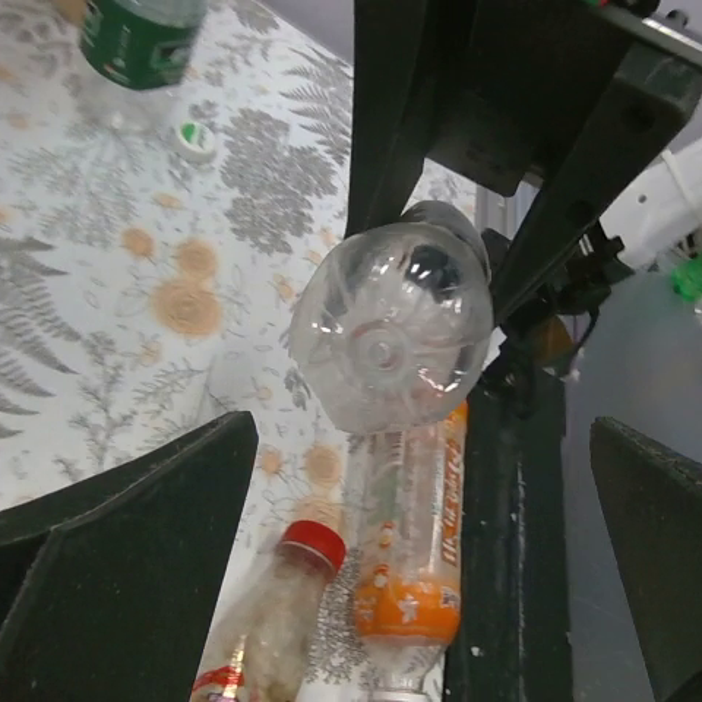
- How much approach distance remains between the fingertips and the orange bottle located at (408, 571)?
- Around 3.6 centimetres.
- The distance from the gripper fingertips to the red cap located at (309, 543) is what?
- Around 21.0 centimetres.
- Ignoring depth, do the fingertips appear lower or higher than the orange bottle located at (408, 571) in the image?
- Higher.
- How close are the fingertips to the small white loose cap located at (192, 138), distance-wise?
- Around 38.6 centimetres.
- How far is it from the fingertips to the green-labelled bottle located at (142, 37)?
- Around 34.0 centimetres.
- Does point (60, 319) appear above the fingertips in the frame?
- Yes.
